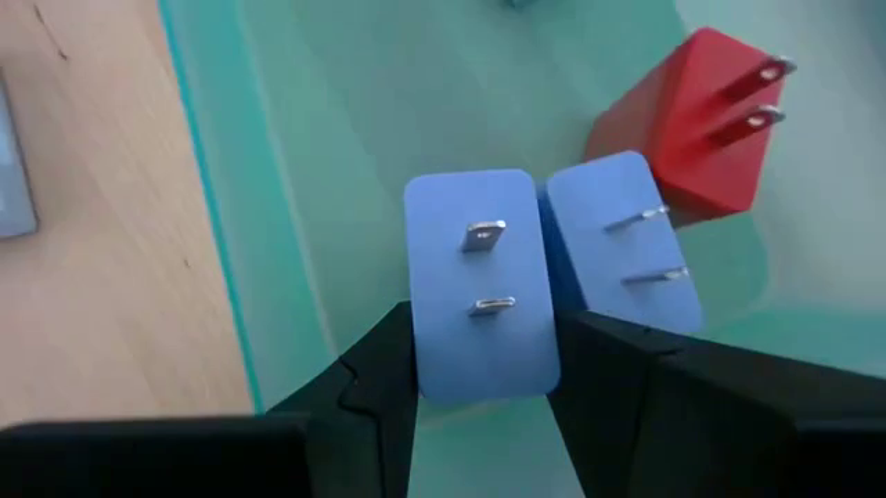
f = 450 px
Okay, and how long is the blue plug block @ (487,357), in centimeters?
4 cm

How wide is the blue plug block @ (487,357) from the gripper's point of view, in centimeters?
3 cm

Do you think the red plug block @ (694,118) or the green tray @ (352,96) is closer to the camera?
the red plug block

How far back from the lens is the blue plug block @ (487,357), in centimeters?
9 cm

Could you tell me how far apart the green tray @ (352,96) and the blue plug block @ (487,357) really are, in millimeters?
114 mm

